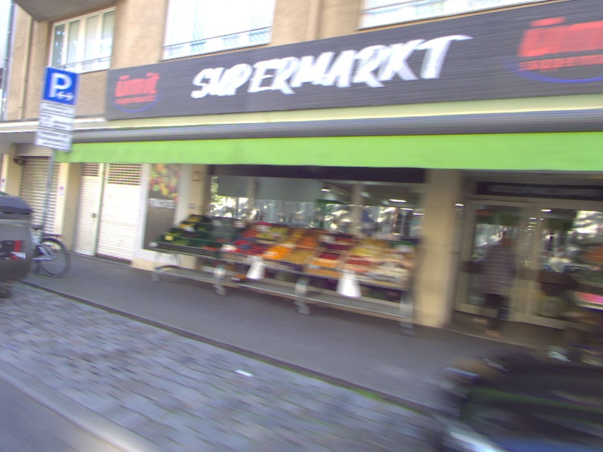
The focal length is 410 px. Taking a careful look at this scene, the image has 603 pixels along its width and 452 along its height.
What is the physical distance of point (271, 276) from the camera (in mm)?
8015

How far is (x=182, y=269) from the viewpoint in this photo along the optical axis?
8.78 meters

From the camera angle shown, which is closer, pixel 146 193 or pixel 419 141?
pixel 419 141

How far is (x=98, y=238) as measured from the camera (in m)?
10.9

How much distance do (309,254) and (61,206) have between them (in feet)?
26.7

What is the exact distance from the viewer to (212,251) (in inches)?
287

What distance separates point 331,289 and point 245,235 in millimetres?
1875

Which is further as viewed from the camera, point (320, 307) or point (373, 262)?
point (320, 307)

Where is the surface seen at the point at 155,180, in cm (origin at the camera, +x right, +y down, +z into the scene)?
(-343, -103, 950)

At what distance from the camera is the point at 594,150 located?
3795mm

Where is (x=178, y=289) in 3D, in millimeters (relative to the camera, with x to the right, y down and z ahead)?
(-2264, 1135, 7438)

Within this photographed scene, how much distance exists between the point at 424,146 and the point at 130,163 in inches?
181

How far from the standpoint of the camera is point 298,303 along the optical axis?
7536mm

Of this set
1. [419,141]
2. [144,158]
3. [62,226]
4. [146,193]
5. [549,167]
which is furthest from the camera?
[62,226]

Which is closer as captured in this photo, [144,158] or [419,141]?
[419,141]

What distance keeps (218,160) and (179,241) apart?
2814 mm

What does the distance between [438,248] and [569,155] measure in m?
2.88

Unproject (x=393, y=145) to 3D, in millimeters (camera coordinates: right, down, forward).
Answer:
(996, -847, 4613)

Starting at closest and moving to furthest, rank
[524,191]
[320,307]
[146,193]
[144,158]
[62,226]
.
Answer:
1. [144,158]
2. [320,307]
3. [524,191]
4. [146,193]
5. [62,226]

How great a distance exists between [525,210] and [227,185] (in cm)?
600

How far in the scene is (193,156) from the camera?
19.4 feet

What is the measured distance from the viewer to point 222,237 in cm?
781

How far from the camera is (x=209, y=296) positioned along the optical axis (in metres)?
7.19
